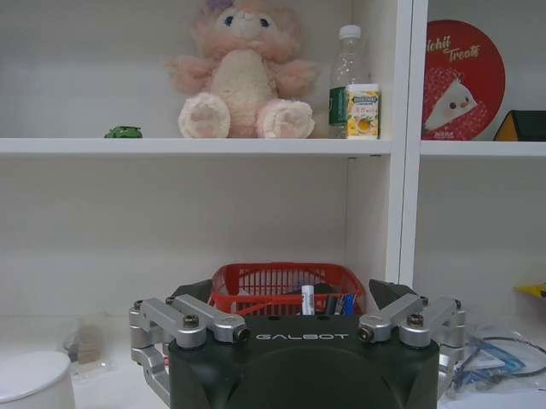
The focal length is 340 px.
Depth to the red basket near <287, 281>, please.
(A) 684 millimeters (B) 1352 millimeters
(A) 684 millimeters
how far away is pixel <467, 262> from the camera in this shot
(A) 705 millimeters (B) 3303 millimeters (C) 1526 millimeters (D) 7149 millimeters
(A) 705 millimeters
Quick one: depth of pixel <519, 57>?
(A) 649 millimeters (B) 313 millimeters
(A) 649 millimeters
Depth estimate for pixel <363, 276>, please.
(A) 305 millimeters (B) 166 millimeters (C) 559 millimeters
(C) 559 millimeters
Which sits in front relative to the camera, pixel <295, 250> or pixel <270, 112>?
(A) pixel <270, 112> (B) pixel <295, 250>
(A) pixel <270, 112>
